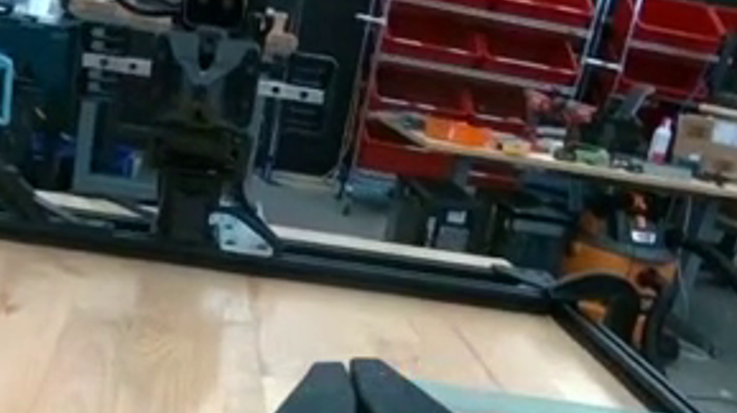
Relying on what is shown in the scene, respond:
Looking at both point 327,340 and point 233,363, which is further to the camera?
point 327,340

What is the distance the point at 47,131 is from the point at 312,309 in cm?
221.7

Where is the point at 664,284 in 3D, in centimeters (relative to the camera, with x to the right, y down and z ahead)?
(108.8, 29.6, 322.2)

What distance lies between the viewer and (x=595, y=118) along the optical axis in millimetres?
3684

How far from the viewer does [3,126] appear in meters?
2.511

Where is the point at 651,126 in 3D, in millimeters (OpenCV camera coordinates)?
(1241, -351, 3880)

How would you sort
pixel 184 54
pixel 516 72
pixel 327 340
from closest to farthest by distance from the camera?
pixel 184 54 → pixel 327 340 → pixel 516 72

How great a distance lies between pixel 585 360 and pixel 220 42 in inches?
15.91

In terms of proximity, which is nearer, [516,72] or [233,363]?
[233,363]

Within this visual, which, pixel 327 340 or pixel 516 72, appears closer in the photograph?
pixel 327 340

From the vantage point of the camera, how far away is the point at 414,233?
3126mm

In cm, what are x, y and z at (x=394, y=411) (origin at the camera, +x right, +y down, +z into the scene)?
(0.2, 2.2, 8.7)

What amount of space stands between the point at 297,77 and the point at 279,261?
0.195 metres

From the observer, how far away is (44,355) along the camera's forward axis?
0.501 m

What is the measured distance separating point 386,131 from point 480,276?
9.570 ft

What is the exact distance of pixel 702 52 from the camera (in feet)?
13.560

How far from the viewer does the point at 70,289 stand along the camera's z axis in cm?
61.1

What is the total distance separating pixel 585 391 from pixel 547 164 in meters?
2.571

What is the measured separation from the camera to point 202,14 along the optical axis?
58.3 centimetres

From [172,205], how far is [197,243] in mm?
42

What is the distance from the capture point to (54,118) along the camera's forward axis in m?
2.627

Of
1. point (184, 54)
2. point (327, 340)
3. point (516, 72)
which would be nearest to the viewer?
point (184, 54)

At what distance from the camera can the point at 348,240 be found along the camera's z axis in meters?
0.914
